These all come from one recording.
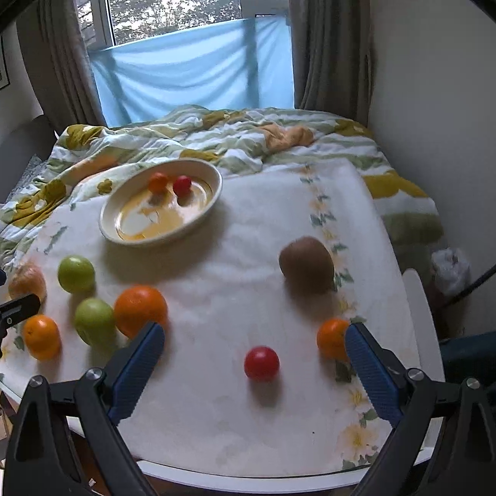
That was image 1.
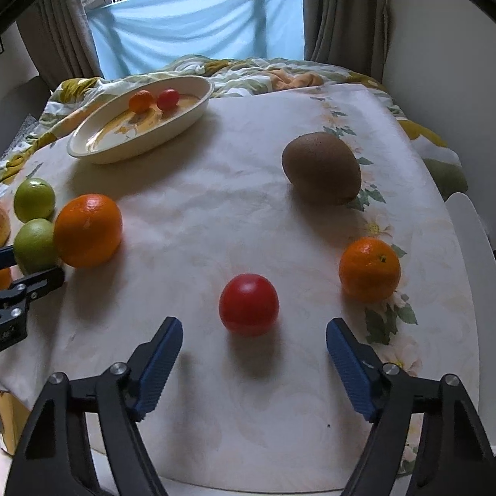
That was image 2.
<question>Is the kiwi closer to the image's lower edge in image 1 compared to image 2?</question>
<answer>Yes.</answer>
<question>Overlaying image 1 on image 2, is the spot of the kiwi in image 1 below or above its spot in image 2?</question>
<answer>Below.</answer>
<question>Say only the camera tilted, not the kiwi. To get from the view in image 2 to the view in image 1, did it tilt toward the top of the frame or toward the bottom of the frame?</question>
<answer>Toward the top of the frame.</answer>
